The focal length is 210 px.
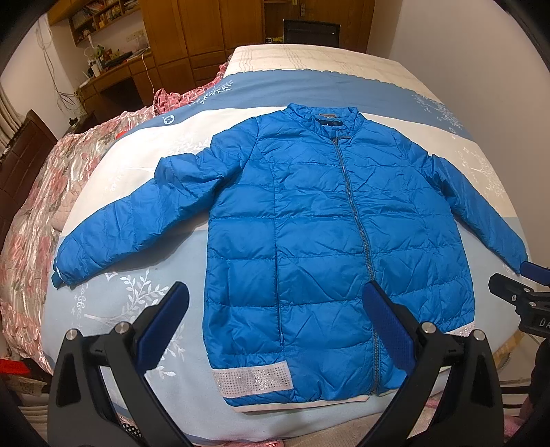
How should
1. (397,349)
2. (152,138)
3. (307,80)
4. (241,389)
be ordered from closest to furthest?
(397,349) → (241,389) → (152,138) → (307,80)

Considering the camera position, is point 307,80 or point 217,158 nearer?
point 217,158

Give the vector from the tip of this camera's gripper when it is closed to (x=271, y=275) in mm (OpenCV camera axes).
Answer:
(-4, 28, 127)

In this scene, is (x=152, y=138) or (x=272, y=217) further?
(x=152, y=138)

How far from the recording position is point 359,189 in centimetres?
33.3

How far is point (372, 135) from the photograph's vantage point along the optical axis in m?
0.406

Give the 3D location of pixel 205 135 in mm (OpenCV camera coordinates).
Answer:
(-164, -212, 450)

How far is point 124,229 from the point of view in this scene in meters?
0.301

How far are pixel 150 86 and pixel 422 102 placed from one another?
7.638 feet

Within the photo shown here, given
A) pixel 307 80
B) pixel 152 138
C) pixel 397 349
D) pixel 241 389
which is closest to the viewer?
pixel 397 349

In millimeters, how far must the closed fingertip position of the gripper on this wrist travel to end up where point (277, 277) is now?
131

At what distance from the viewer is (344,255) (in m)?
0.263

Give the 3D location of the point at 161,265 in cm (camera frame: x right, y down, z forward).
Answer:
(-18.7, 6.6, 30.7)

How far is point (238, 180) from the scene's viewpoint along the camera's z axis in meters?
0.332

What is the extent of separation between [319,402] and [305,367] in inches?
2.35

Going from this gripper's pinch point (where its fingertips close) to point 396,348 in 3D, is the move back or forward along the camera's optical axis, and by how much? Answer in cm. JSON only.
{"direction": "back", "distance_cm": 6.4}

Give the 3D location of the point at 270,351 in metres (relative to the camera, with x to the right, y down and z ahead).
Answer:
(-0.005, 0.149, 0.216)

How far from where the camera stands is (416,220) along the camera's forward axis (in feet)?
0.964

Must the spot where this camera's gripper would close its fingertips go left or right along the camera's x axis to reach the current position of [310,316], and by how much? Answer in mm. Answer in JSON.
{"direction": "right", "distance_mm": 44}

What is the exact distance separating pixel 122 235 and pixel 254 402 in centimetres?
32.5

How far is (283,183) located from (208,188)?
0.119 metres

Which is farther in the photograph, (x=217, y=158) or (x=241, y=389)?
(x=217, y=158)

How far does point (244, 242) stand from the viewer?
279mm

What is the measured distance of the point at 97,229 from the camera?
295mm

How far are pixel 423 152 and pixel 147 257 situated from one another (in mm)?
619

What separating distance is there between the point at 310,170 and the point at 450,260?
11.46 inches

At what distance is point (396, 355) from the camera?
6.6cm
